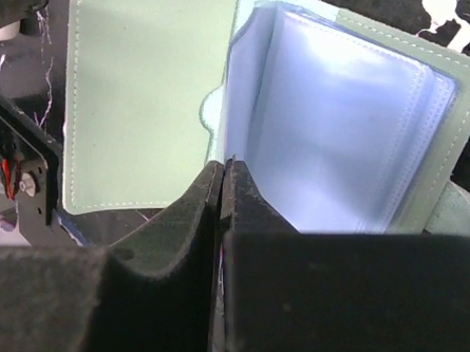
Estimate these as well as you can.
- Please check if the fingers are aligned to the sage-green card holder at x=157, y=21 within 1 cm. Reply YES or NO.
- NO
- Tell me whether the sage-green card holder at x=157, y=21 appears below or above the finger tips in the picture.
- above
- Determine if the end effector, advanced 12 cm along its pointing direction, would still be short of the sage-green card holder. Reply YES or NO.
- NO
